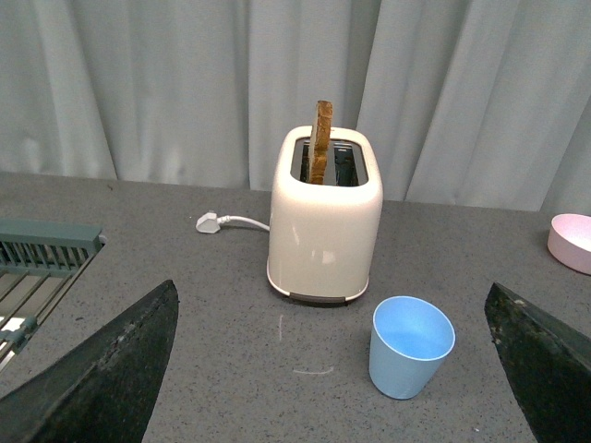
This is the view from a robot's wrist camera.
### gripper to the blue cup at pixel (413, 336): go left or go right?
The answer is right.

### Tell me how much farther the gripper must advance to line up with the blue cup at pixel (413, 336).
20.9 cm more.

